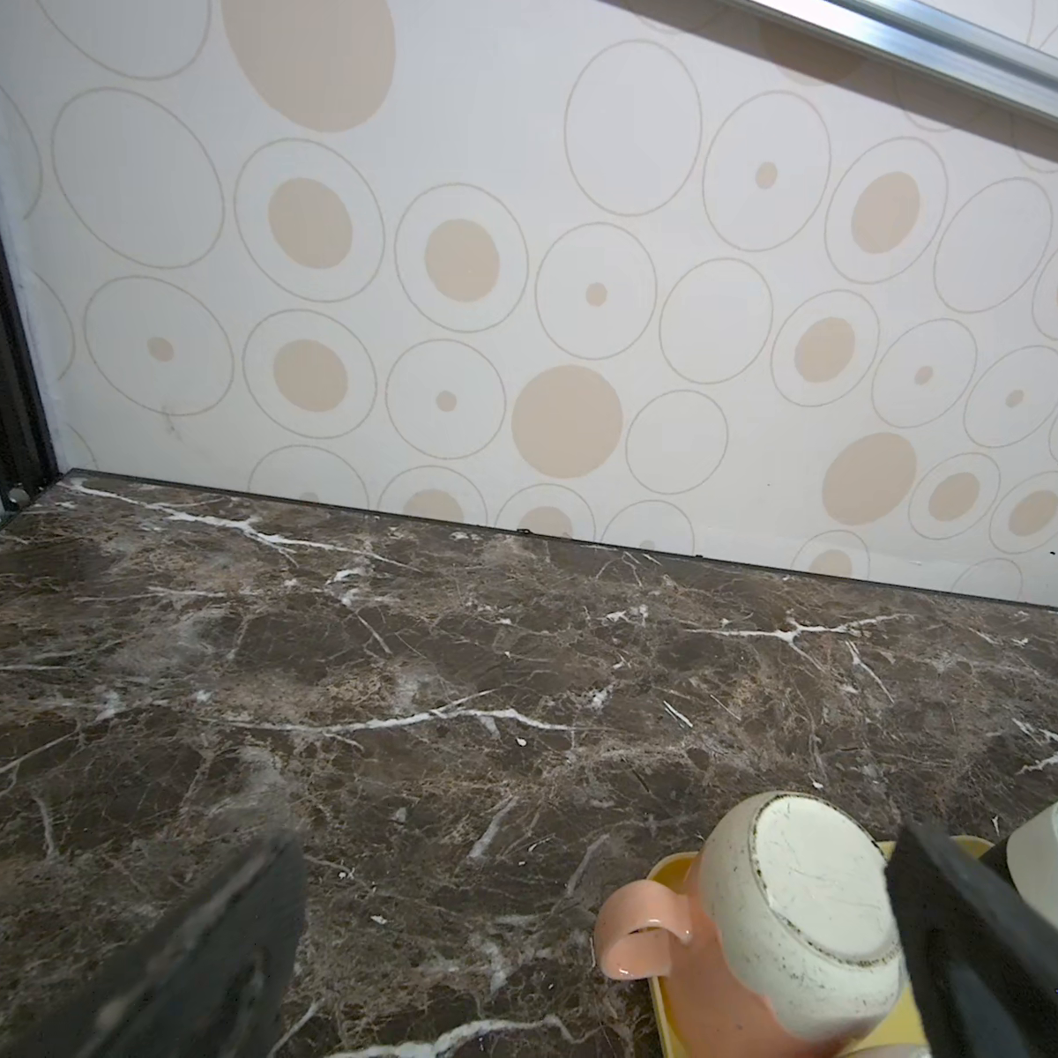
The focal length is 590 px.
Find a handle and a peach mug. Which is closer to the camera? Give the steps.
Handle: at (644, 912), depth: about 25.0 cm
Peach mug: at (767, 942), depth: about 22.1 cm
Depths: 22.1 < 25.0
Closer: peach mug
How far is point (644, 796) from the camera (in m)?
0.369
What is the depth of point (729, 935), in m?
0.231
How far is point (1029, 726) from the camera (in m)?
0.521
